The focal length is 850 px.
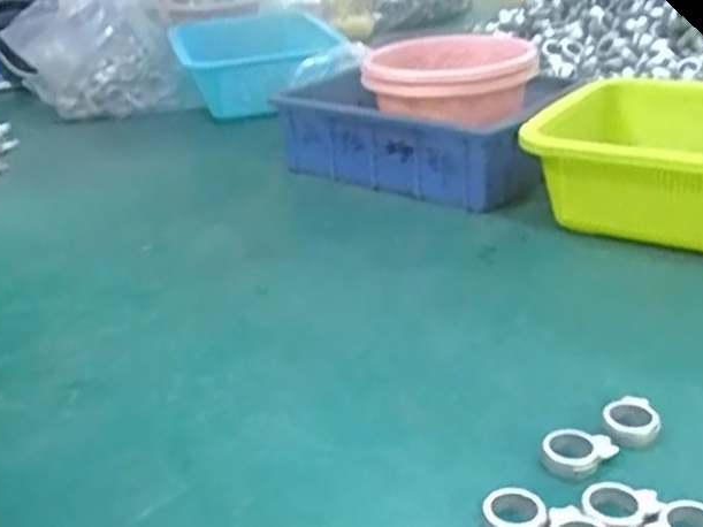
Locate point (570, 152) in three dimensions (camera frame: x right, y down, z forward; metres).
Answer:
(0.151, -0.077, 0.589)

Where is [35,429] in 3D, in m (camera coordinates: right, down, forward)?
(-0.165, 0.087, 0.441)

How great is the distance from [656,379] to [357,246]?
0.251m

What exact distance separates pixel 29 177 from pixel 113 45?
277 millimetres

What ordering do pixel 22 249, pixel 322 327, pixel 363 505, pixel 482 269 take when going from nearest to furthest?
1. pixel 363 505
2. pixel 322 327
3. pixel 482 269
4. pixel 22 249

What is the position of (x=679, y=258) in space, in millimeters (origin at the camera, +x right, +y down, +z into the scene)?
(226, -4, 587)

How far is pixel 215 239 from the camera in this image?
0.682 m

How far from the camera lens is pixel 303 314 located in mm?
540

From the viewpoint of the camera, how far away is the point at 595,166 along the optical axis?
1.907ft

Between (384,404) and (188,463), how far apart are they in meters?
0.105

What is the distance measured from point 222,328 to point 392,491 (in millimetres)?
190

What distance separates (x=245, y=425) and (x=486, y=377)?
13.1 centimetres

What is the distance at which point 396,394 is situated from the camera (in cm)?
45.2

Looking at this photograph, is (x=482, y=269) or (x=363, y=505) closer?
(x=363, y=505)

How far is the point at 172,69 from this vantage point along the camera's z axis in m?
1.070

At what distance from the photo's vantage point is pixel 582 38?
101.0 centimetres

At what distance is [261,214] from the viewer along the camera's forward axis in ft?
2.382

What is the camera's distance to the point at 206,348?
51.2 cm

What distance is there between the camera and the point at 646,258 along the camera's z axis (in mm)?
597

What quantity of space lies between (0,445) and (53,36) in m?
0.649

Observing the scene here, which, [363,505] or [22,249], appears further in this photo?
[22,249]

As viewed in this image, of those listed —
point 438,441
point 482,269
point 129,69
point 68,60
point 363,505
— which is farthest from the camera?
point 129,69

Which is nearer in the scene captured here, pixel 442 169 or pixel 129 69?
pixel 442 169
